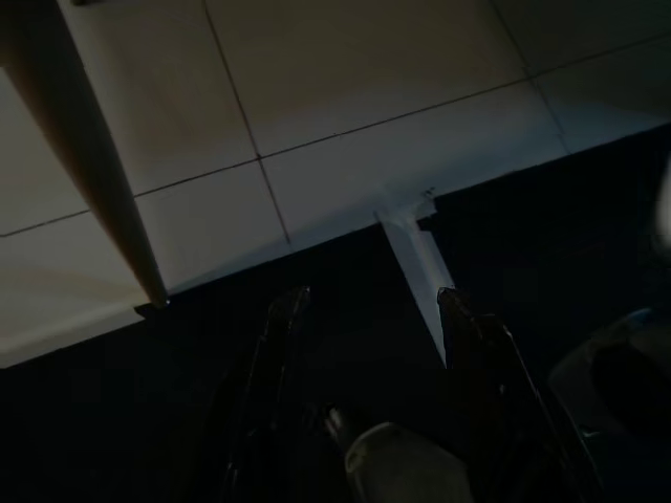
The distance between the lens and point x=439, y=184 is 30 in.
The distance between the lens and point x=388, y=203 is 29 in.
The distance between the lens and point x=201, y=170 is 29 in.
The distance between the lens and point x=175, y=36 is 32 in.
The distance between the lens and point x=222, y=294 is 26 in.
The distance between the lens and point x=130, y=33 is 32 in.
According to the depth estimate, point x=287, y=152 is 30 in from the camera.
